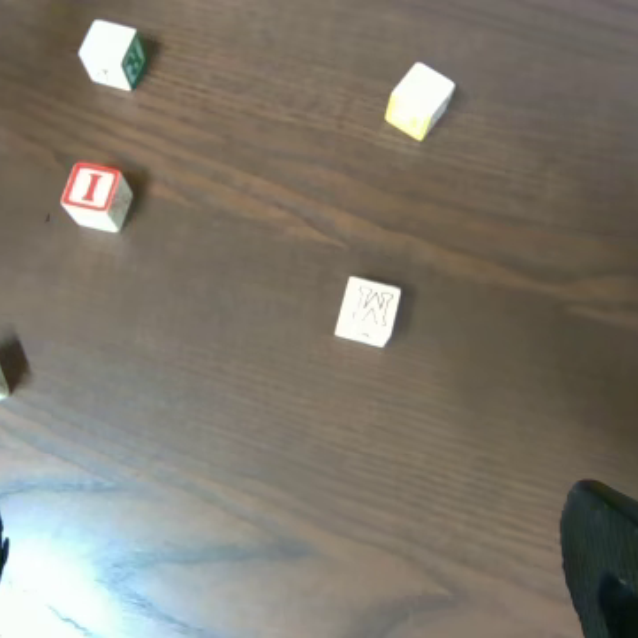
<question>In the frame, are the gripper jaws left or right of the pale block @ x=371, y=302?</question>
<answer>Left.</answer>
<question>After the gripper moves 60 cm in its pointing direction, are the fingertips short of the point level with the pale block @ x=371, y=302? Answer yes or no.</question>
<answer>No.</answer>
